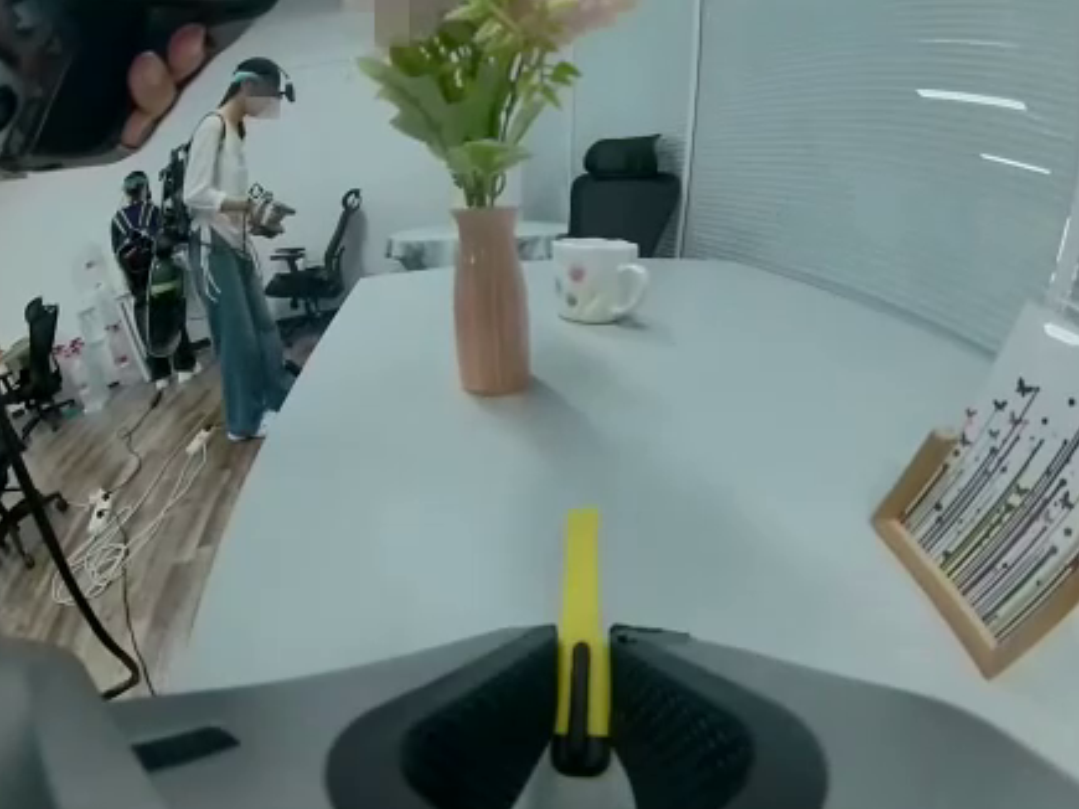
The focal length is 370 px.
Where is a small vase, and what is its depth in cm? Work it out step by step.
Location: (489, 299)
Edges: (455, 304), (524, 299)
Span in pixels = √((524 − 455)² + (304 − 299)²) = 69 px
True span ≈ 4.9 cm
Distance = focal length × true span ÷ span in pixels = 370 × 4.9 ÷ 69 = 26.3 cm
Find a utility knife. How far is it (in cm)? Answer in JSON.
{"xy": [581, 584], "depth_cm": 13.3}
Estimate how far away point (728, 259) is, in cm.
106.7
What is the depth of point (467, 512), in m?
0.176
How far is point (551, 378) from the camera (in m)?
0.302
